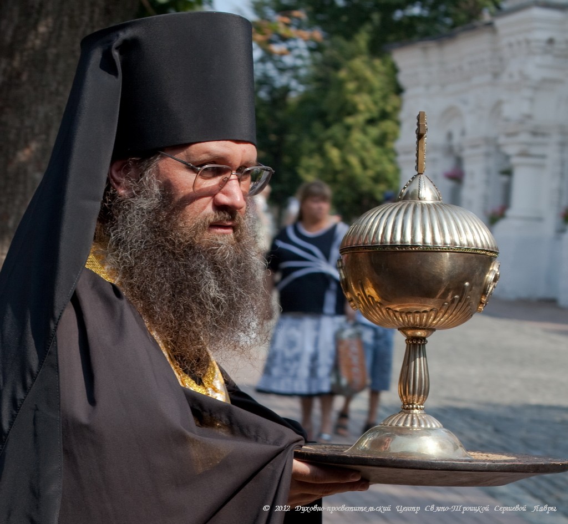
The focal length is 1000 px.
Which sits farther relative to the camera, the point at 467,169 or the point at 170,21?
the point at 467,169

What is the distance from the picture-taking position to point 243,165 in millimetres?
2756

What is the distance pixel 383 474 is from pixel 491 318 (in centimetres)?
1703

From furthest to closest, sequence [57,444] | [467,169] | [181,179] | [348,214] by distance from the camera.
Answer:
[348,214], [467,169], [181,179], [57,444]

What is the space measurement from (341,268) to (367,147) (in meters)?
32.4

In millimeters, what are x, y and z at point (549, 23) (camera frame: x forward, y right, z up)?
(22234, 5911, 5301)

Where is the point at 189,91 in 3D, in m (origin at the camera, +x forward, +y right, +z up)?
(2.76, -0.26, 0.47)

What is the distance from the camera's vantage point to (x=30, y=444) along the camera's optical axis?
209cm

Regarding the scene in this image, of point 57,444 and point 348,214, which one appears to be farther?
point 348,214

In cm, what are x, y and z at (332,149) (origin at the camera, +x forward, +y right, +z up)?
(3428, 166, 386)

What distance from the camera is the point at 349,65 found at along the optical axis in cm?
3453

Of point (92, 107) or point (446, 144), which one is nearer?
point (92, 107)

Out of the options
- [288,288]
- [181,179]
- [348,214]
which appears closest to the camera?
[181,179]

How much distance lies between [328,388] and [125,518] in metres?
5.67

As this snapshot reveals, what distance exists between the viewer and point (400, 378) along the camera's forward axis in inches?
99.8

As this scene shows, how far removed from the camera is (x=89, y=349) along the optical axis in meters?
2.20

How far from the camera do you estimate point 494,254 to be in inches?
94.3

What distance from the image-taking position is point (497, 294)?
24250mm

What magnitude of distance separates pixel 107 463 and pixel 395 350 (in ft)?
39.2

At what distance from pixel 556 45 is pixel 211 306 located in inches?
834

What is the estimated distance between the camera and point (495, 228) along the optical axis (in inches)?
934

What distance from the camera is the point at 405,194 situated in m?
2.49

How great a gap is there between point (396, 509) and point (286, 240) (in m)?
2.74
